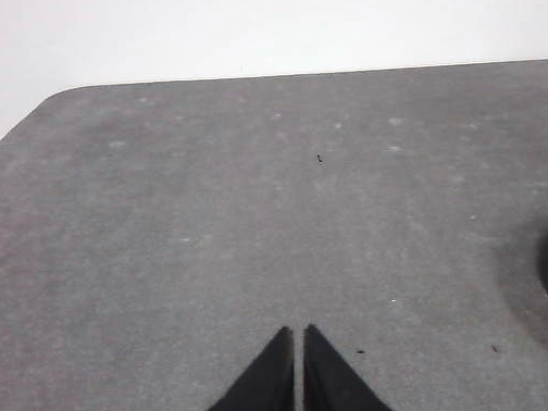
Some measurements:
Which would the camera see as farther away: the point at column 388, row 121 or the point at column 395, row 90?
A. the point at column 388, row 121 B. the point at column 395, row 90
B. the point at column 395, row 90
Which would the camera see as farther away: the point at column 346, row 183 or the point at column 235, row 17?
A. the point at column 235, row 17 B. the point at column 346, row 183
A. the point at column 235, row 17
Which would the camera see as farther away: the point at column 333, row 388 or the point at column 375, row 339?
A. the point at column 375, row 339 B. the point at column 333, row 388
A. the point at column 375, row 339
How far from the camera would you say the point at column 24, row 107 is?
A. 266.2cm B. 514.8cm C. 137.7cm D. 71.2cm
D. 71.2cm
